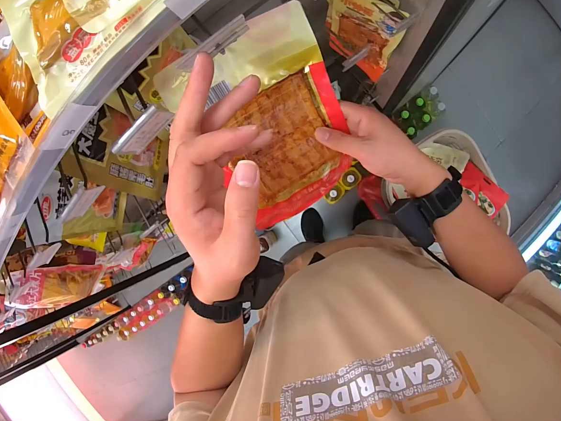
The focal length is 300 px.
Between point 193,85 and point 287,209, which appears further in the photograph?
point 287,209

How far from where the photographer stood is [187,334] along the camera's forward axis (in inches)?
12.04

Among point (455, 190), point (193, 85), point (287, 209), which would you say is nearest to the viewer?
point (193, 85)

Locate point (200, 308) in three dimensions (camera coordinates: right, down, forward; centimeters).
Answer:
(-7.9, 10.0, 27.8)

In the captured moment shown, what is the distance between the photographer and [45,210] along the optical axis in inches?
14.32

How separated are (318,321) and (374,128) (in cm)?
22.8

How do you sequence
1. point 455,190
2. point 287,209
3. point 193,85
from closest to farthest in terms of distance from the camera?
point 193,85 → point 455,190 → point 287,209

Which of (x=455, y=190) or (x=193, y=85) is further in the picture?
(x=455, y=190)

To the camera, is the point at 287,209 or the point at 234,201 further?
the point at 287,209

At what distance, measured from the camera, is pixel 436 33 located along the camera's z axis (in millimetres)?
450

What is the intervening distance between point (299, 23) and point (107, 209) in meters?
0.480

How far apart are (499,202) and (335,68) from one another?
2.593 feet

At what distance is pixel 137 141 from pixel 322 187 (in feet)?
0.817

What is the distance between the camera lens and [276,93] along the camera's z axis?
1.024ft

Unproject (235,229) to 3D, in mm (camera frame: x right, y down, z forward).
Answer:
(-31, 14, 200)

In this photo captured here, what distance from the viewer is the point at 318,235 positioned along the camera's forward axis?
141.7 cm

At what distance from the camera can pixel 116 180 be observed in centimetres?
43.4

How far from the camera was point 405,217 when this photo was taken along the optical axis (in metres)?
0.332

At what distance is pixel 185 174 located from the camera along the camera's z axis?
0.192 m

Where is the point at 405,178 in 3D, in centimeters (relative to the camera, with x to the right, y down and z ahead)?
(15.1, -3.5, 33.1)

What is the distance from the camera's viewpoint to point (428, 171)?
0.320m

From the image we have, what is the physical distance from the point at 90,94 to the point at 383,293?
33.1 centimetres

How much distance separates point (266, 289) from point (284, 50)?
0.261 m
